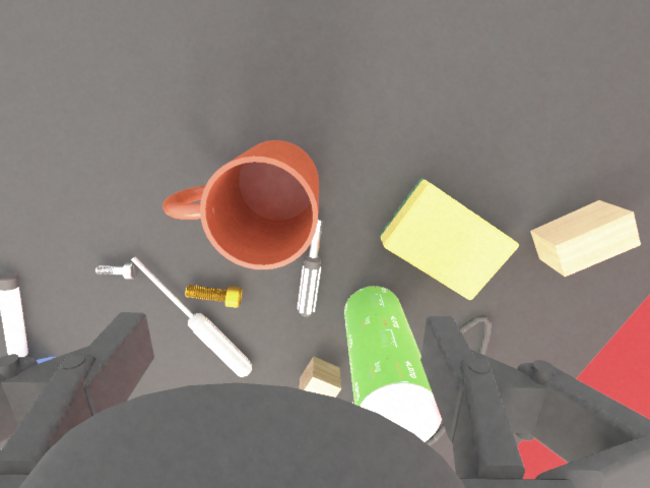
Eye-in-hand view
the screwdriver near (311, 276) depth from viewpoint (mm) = 319
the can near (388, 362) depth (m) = 0.236
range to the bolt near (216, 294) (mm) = 327
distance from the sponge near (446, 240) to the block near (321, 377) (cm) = 17.1
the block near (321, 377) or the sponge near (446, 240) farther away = block
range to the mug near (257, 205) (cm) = 30.8
